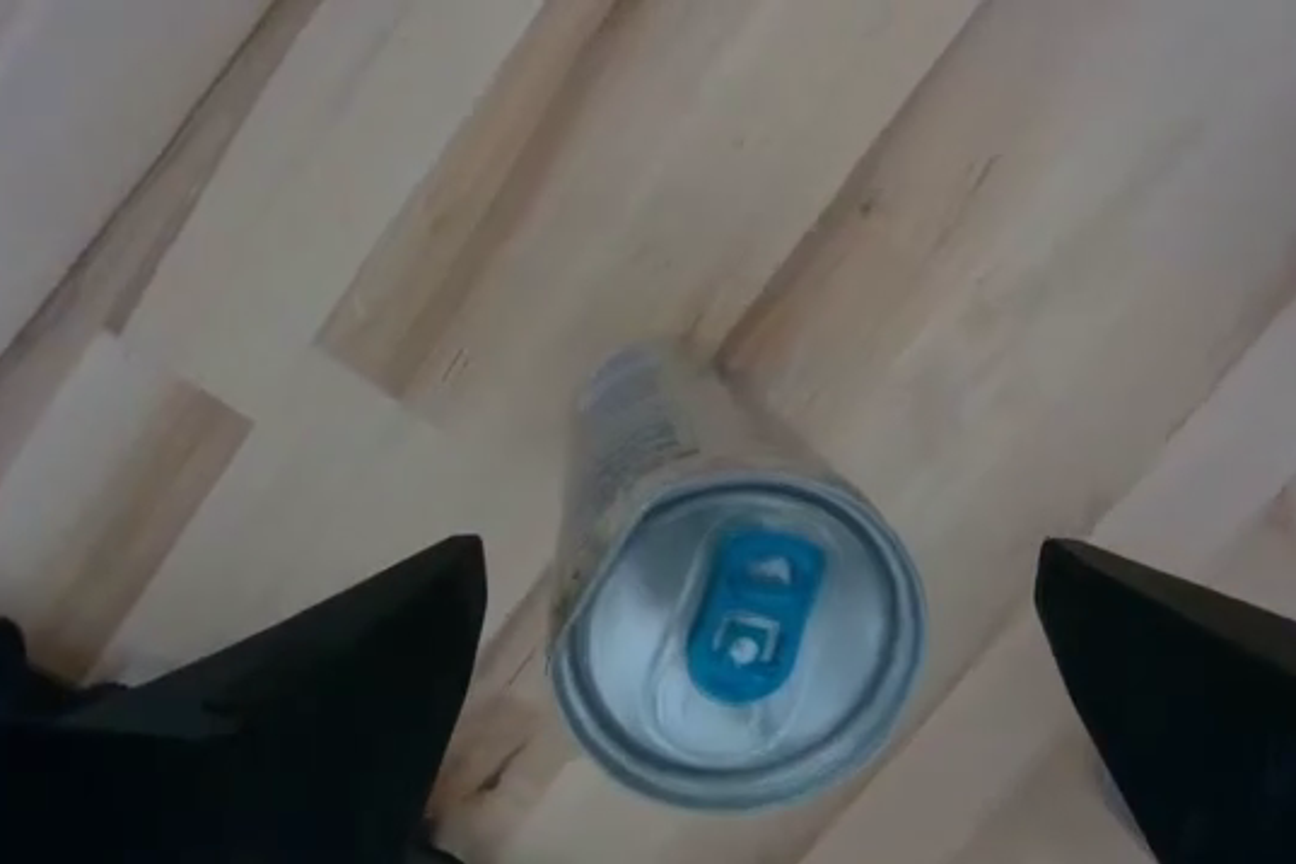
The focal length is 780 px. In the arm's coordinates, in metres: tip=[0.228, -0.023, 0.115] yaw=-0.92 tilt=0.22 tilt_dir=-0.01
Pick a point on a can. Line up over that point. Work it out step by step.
Can: at (737, 643)
Spot straight below the gripper: (779, 578)
Gap right in the image: about -0.007 m
Gap up in the image: about -0.006 m
Image right, in the arm's axes = (cos(yaw), sin(yaw)) = (cos(-0.92), sin(-0.92)) = (0.606, -0.796)
Image up, in the arm's axes = (-sin(yaw), cos(yaw)) = (0.796, 0.606)
Move = gap right * image right + gap up * image up = -0.007 * (0.606, -0.796) + (-0.006) * (0.796, 0.606) = (-0.009, 0.002) m
Target = tip + move = (0.228, -0.023) + (-0.009, 0.002) = (0.219, -0.021) m
Length of the move = sqrt((-0.009)^2 + 0.002^2) = 0.009 m
Lined up already (within 0.02 m)? 0.009 < 0.02, so yes
